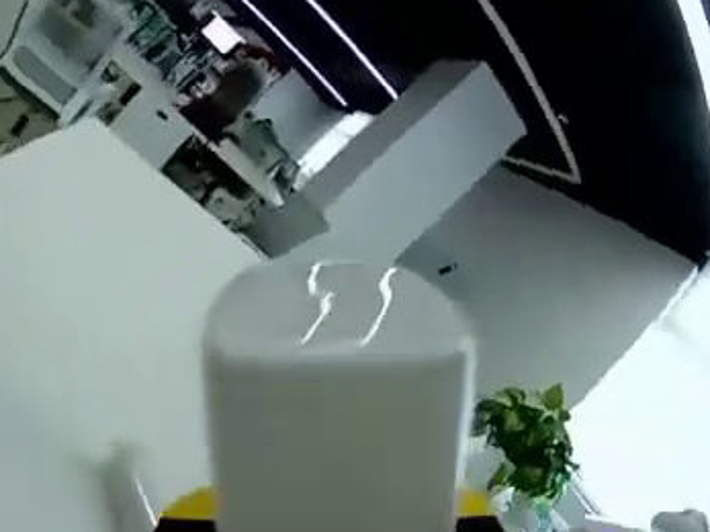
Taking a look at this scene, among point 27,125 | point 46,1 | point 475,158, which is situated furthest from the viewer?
point 475,158

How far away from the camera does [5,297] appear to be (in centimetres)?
30.8

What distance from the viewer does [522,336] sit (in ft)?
9.411

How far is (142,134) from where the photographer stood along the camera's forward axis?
6.857 feet

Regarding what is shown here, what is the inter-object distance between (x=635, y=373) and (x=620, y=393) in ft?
0.532

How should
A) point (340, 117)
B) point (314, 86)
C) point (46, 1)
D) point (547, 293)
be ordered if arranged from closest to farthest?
point (46, 1), point (547, 293), point (314, 86), point (340, 117)

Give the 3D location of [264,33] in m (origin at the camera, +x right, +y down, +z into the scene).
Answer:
(-1.025, -2.757, 4.511)

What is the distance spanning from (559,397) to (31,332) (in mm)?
1278

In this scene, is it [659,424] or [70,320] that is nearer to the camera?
[70,320]

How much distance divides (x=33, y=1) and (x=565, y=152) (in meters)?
3.807

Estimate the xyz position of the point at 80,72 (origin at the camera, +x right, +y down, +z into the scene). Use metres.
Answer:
(-1.125, -0.825, 1.406)

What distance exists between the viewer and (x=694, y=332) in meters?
2.076

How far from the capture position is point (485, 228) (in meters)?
3.735

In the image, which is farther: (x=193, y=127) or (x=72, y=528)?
(x=193, y=127)

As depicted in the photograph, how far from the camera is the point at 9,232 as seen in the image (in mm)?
370

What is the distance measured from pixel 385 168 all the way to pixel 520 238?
1.320 m

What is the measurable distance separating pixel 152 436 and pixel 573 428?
2.587m

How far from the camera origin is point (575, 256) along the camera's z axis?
9.832ft

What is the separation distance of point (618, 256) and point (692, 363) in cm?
101.3

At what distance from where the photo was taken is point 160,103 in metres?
2.073

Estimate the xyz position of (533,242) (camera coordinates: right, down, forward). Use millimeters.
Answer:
(1458, -201, 3331)

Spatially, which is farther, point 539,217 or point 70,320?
point 539,217

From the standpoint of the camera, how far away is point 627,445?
198.7 centimetres
